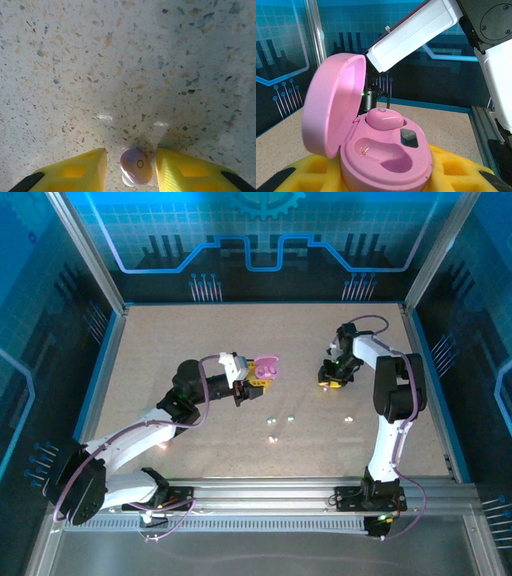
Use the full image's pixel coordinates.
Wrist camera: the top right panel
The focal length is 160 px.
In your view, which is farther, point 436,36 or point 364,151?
point 436,36

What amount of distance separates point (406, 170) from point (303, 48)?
2.531 feet

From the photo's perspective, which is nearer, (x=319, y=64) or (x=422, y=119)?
(x=422, y=119)

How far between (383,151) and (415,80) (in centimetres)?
65.2

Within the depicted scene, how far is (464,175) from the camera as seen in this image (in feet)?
0.206

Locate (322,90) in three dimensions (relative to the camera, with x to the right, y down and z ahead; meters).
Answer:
(-0.023, -0.002, 0.059)

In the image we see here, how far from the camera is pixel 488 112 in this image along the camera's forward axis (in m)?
0.624

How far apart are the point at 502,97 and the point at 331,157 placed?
1.107 feet

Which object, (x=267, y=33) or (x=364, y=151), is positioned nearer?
(x=364, y=151)

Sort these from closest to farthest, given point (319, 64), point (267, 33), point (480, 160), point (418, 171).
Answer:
1. point (418, 171)
2. point (480, 160)
3. point (267, 33)
4. point (319, 64)

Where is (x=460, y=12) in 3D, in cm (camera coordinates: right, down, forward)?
(12.3, -13.4, 24.7)

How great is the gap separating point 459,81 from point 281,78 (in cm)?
72.1

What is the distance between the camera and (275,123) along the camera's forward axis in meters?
0.611

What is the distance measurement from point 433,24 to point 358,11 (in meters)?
0.486

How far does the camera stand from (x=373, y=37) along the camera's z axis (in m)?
0.677

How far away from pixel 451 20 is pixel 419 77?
17.31 inches

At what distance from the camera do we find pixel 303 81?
72.1cm

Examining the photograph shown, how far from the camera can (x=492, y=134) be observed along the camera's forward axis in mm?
508

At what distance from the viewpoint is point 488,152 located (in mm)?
443

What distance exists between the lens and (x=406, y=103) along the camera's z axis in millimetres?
735

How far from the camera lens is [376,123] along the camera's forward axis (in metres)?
0.086

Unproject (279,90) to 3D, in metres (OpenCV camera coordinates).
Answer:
(-0.415, -0.019, 0.614)

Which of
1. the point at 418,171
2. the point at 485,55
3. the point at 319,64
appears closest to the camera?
the point at 418,171
